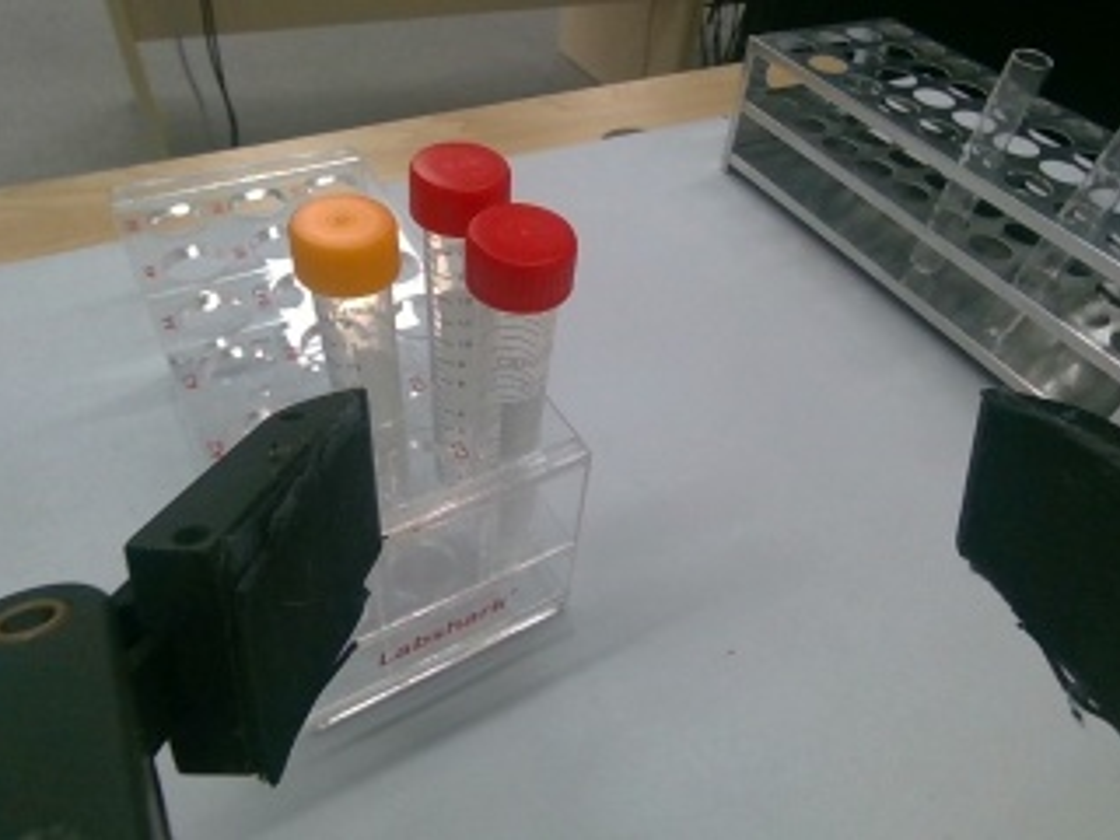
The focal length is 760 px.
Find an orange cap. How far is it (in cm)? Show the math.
Pixel: (341, 229)
Opposite edges: (292, 246), (397, 246)
Apparent size = 397 - 292 = 105 px
Actual size ≈ 1.9 cm
Distance = focal length · actual size / apparent size = 760 · 1.9 / 105 = 13.8 cm
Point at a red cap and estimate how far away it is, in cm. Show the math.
Pixel: (460, 169)
Opposite edges: (411, 190), (509, 190)
Apparent size = 509 - 411 = 98 px
Actual size ≈ 2.0 cm
Distance = focal length · actual size / apparent size = 760 · 2.0 / 98 = 15.5 cm
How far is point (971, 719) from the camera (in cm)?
21.9
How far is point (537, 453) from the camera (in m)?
0.18
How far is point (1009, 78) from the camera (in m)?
0.28
